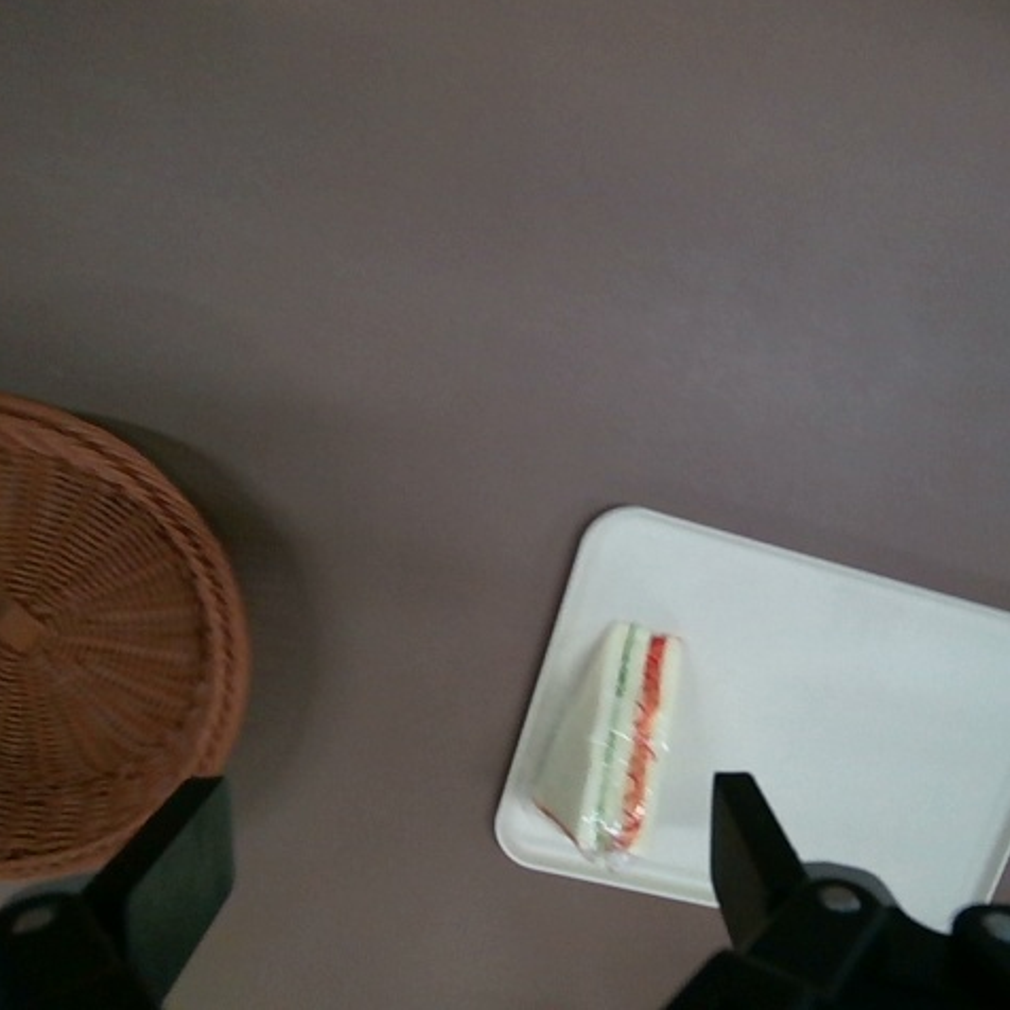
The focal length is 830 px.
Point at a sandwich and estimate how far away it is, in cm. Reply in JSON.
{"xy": [624, 735], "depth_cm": 50.9}
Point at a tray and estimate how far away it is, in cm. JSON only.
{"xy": [890, 716], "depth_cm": 58.5}
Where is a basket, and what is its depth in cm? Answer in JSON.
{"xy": [41, 631], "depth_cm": 50.4}
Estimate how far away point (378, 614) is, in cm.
53.8
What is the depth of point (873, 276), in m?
0.524
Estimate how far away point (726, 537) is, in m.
0.548
